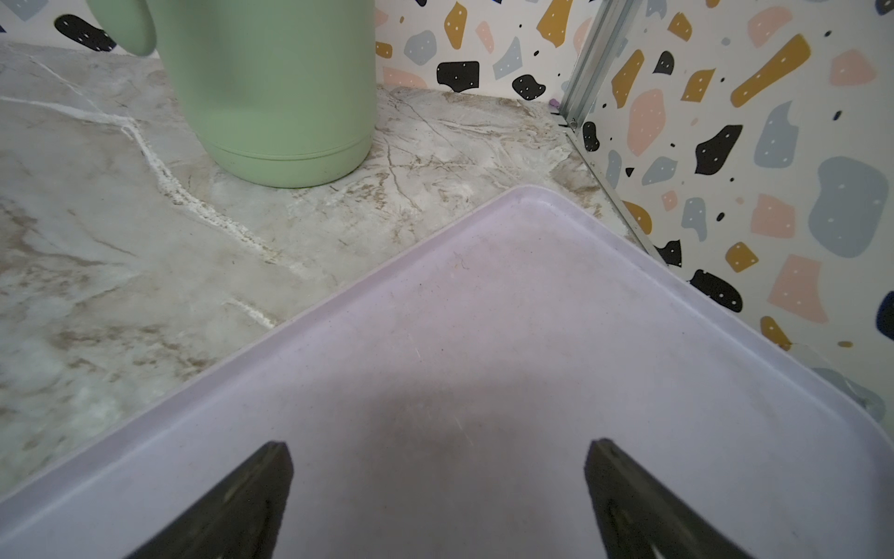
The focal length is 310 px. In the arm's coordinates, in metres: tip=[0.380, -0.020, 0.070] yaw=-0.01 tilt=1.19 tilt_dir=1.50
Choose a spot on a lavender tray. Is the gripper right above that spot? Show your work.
Lavender tray: pixel (532, 315)
Where the gripper would land: (424, 491)
Offset right in the picture ≈ 0.066 m
Offset up in the picture ≈ 0.093 m
Picture right, in the arm's axes = (cos(yaw), sin(yaw)) = (cos(-0.01), sin(-0.01)) = (1.000, -0.010)
Picture up, in the arm's axes = (-sin(yaw), cos(yaw)) = (0.010, 1.000)
Move = offset right · picture right + offset up · picture up = 0.066 · (1.000, -0.010) + 0.093 · (0.010, 1.000) = (0.067, 0.092) m
New position = tip + move = (0.380, -0.020) + (0.067, 0.092) = (0.447, 0.072) m
Distance to move = √(0.067² + 0.092²) = 0.114 m
Lined up (within 0.02 m)? 0.114 ≥ 0.02, so no
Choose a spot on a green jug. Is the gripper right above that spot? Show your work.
Green jug: pixel (276, 87)
Where the gripper would land: (424, 491)
Offset right in the picture ≈ -0.099 m
Offset up in the picture ≈ 0.167 m
Picture right, in the arm's axes = (cos(yaw), sin(yaw)) = (cos(-0.01), sin(-0.01)) = (1.000, -0.010)
Picture up, in the arm's axes = (-sin(yaw), cos(yaw)) = (0.010, 1.000)
Move = offset right · picture right + offset up · picture up = -0.099 · (1.000, -0.010) + 0.167 · (0.010, 1.000) = (-0.097, 0.168) m
New position = tip + move = (0.380, -0.020) + (-0.097, 0.168) = (0.283, 0.148) m
Distance to move = √((-0.097)² + 0.168²) = 0.194 m
Lined up (within 0.02 m)? 0.194 ≥ 0.02, so no
